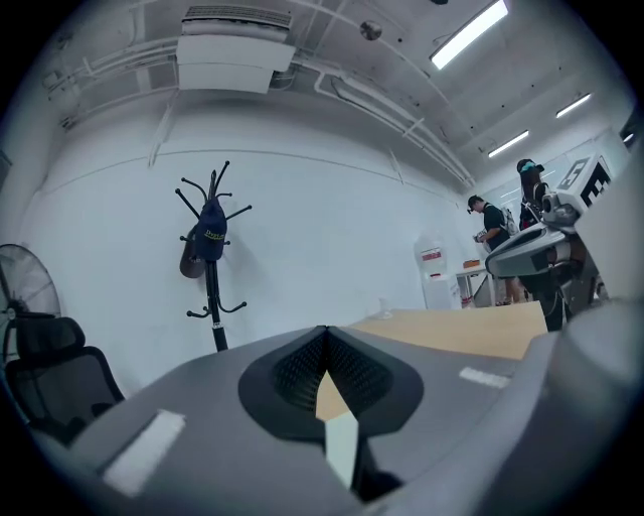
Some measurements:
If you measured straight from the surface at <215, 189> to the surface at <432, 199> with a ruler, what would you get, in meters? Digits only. 2.85
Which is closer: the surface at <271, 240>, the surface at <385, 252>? surface at <271, 240>
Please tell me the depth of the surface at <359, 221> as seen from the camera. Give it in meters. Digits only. 1.23
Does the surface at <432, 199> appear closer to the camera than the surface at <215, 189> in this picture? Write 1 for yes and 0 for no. 0
